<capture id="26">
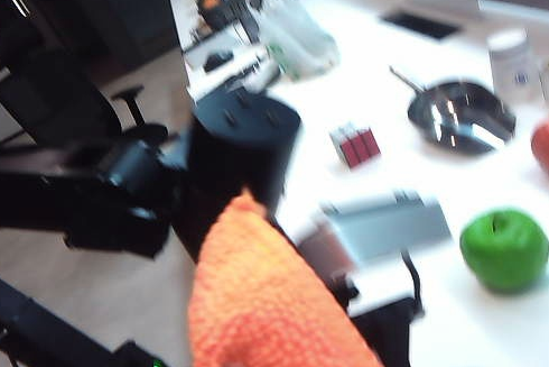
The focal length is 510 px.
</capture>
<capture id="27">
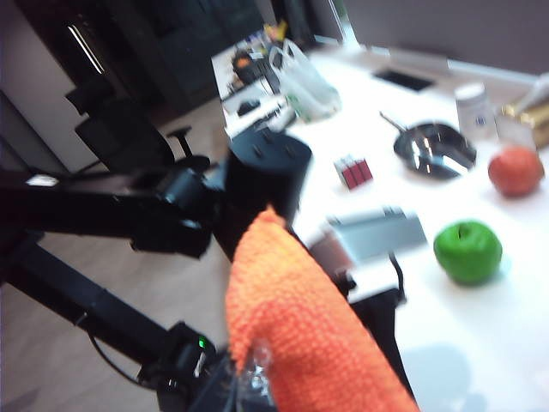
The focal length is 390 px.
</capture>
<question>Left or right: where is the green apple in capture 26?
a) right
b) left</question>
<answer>a) right</answer>
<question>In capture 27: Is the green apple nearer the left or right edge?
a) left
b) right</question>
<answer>b) right</answer>
